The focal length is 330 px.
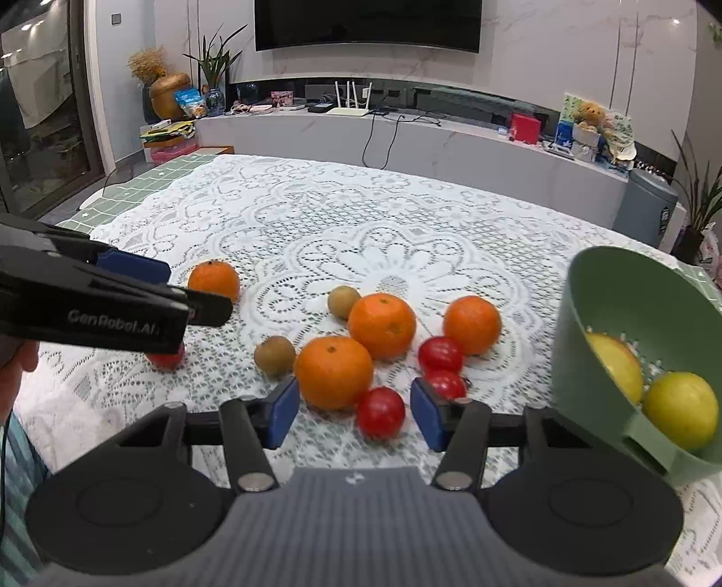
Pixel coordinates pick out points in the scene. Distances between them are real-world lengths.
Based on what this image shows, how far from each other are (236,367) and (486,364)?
181 millimetres

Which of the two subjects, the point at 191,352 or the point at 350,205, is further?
the point at 350,205

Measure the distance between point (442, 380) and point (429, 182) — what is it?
0.394 m

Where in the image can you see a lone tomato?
(167, 359)

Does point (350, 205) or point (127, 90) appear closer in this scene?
point (350, 205)

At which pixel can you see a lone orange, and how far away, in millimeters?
(215, 280), 253 millimeters

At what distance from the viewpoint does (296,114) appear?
5.044 ft

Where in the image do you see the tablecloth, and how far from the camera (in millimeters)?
[316,217], 400 millimeters

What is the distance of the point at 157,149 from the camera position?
1.766 meters

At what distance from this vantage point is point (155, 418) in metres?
0.076

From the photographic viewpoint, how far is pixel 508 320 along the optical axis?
267 mm

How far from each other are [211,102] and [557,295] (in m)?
2.217

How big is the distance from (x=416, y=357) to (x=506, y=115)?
170.1 centimetres

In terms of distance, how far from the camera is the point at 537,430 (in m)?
0.073

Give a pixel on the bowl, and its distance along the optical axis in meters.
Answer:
[583, 347], 0.142 meters

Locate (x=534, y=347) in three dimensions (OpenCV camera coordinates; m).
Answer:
(0.143, 0.034, 0.244)

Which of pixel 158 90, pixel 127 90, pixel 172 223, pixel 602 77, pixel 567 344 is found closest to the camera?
pixel 567 344

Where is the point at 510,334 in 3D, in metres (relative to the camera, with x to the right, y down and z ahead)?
(0.125, 0.024, 0.254)

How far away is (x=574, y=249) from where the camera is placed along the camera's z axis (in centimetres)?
36.9

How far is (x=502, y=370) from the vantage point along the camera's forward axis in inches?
8.98

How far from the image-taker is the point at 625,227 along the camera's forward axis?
1.074 metres
